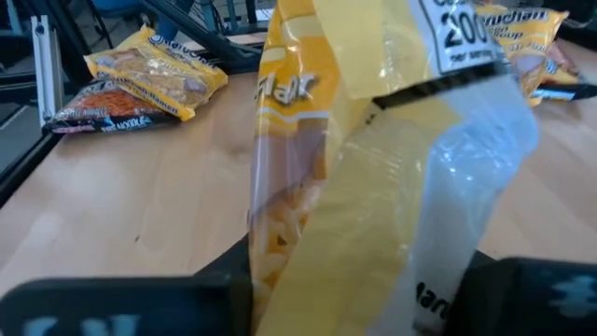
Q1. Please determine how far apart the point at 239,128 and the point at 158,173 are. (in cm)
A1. About 9.9 cm, straight-line.

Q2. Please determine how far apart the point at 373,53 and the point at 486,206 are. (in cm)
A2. About 4.0 cm, straight-line.

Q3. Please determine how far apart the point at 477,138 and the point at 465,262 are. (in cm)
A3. About 2.6 cm, straight-line.

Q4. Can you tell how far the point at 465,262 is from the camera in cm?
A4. It's roughly 6.5 cm from the lens.

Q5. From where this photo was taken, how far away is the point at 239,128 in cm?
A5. Depth: 34.5 cm.

